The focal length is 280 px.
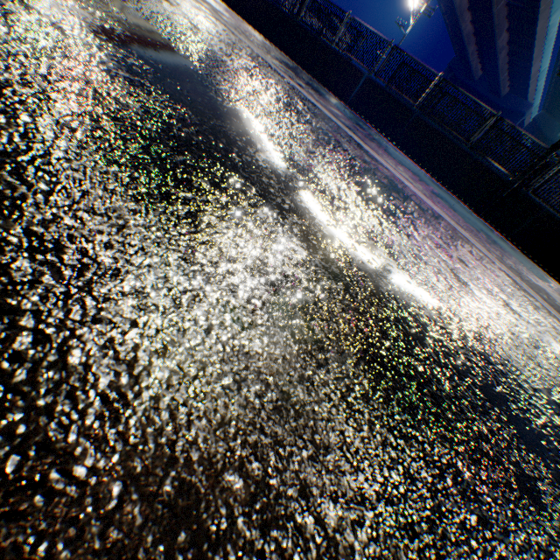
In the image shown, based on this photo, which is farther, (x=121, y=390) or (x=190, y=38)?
(x=190, y=38)

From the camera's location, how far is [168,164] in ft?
3.61

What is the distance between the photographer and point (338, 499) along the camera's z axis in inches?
22.8

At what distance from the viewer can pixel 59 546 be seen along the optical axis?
13.8 inches

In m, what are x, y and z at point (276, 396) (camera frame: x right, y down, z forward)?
(-0.01, 0.28, 0.66)

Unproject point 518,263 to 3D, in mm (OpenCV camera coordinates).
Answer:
(5316, -361, 6242)

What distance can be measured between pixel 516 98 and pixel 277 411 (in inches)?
2627

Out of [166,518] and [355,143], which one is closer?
[166,518]

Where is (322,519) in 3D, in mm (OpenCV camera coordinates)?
(81, 458, 536)

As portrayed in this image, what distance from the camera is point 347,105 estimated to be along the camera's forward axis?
12219 mm

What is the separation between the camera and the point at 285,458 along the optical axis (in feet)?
1.89

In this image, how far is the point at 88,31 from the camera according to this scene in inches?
62.8

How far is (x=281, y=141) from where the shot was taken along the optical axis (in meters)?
2.27

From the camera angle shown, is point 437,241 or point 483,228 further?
point 483,228

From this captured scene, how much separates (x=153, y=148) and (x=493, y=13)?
141 feet

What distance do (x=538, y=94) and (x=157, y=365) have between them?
69523 mm

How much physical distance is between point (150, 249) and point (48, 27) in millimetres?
1488

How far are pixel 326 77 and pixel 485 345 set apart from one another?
14671 millimetres

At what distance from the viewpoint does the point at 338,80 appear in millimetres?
12422

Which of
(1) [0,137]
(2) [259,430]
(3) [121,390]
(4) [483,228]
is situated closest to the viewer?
(3) [121,390]

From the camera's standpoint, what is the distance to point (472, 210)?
10.1 metres

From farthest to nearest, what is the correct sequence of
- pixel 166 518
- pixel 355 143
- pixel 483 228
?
pixel 483 228, pixel 355 143, pixel 166 518

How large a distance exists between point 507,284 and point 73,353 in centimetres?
441
